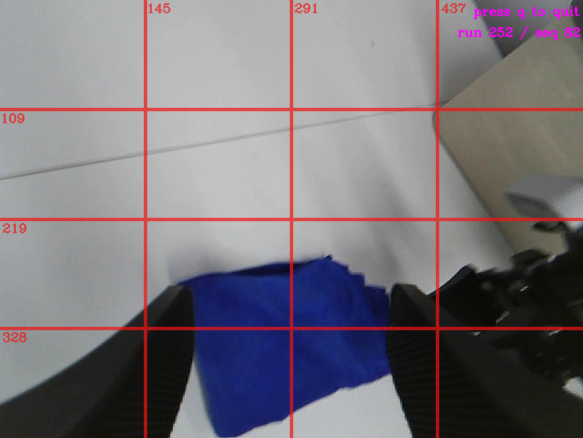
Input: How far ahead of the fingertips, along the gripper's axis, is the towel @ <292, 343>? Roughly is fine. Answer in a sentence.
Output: The gripper's remaining advance to be level with the towel @ <292, 343> is 18 cm.
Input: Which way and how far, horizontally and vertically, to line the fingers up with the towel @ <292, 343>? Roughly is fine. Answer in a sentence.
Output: The alignment correction needed for the towel @ <292, 343> in the gripper frame is 0 cm right and 15 cm down.
